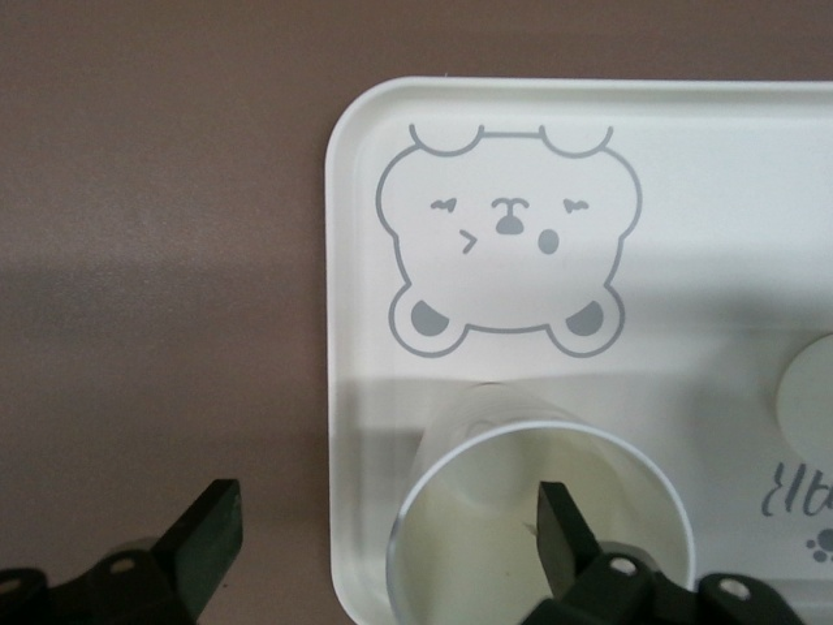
Q: Is the cup located at 464,565 less than 7.9 cm from the gripper's fingertips? Write 1 for yes and 0 for no.
A: 1
Q: From the end effector's own viewpoint, up or down to point at the tray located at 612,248?
A: Up.
Q: how far do I still have to push forward to be even with the tray
A: Roughly 4.3 cm.
Q: If I wanted my jaws lined up with the tray, how far would I slide sideways?
A: 8.6 cm right.
